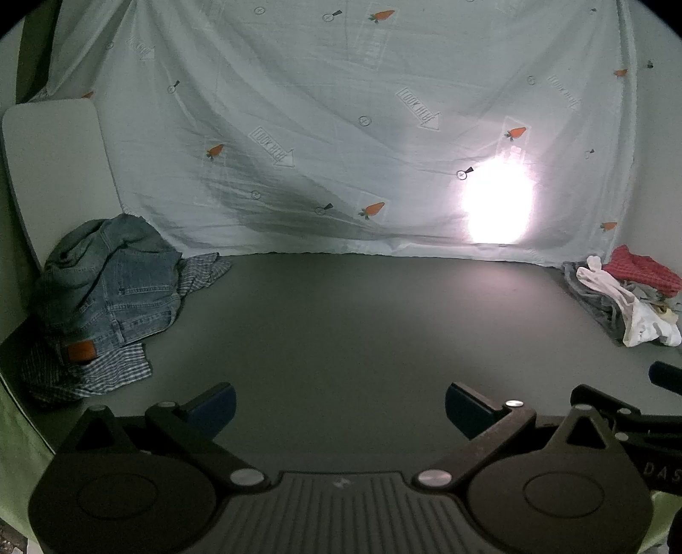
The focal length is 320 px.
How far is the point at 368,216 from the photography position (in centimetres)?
85.0

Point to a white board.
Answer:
(51, 171)

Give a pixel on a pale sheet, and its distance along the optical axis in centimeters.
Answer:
(341,128), 75.2 centimeters

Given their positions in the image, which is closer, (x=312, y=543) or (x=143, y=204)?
(x=312, y=543)

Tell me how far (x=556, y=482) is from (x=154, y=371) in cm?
62.2

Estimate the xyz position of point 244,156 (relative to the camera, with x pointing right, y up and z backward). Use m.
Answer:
(-0.249, 0.404, -0.794)

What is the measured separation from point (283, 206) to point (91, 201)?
2.013 feet

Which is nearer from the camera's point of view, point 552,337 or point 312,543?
point 312,543

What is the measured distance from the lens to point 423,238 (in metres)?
0.881

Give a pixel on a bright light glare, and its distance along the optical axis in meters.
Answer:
[499, 205], 0.805 meters

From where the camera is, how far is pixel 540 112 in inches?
25.99

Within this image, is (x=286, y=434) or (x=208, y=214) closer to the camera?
(x=286, y=434)

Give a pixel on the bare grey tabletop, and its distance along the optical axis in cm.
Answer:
[341, 324], 65.6 cm

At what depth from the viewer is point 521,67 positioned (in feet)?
1.969

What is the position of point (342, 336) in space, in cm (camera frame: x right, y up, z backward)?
(1.5, -6.4, -62.3)

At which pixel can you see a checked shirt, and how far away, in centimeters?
[107, 371], 49.2 centimeters

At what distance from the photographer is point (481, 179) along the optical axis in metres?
0.771

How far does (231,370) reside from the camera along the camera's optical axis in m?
0.537

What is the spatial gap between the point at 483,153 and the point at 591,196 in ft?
1.427

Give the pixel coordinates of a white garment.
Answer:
(627,307)

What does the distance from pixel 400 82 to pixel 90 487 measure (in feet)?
3.007

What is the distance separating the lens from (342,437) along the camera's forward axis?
16.90 inches

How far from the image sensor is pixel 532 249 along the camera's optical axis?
0.889m
